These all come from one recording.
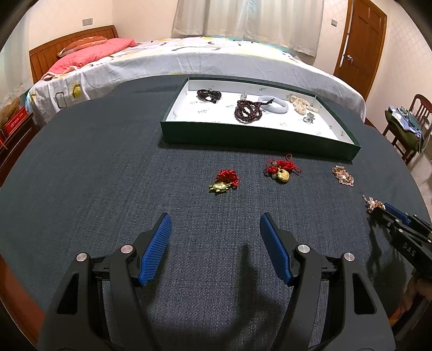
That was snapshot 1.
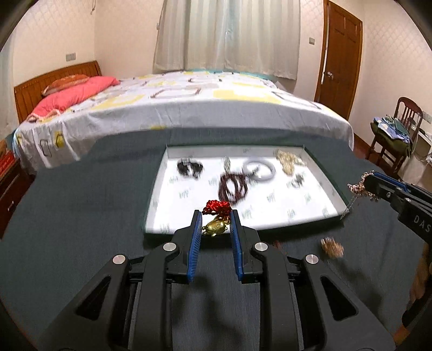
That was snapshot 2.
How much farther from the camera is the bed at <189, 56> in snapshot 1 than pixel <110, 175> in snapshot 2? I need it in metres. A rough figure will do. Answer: 0.18
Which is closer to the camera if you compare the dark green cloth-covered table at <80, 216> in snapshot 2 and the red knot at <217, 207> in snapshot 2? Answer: red knot
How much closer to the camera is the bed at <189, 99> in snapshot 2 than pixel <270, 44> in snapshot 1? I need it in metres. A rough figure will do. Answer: 0.81
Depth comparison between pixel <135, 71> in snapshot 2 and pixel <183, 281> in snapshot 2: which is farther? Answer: pixel <135, 71> in snapshot 2
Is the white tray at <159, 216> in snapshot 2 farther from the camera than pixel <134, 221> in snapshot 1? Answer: yes
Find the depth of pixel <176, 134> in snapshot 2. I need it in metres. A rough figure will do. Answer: 0.49
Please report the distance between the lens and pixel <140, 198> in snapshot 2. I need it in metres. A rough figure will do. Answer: 0.26
